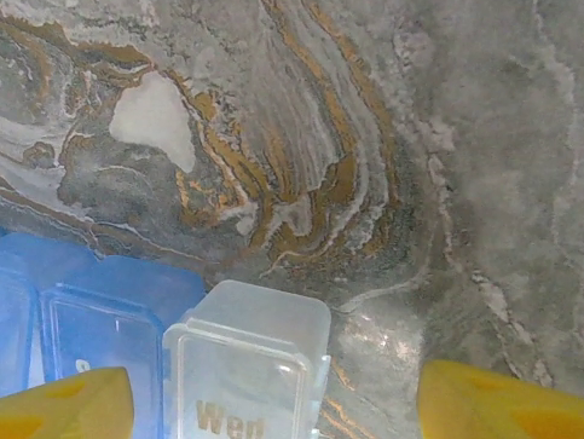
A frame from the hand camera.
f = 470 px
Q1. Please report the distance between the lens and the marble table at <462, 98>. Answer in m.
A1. The depth is 0.082 m.

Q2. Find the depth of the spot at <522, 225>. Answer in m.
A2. Around 0.086 m.

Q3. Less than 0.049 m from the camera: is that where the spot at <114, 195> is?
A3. No.

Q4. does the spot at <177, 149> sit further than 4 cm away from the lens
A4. Yes.

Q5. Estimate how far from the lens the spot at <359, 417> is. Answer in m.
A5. 0.109 m from the camera.

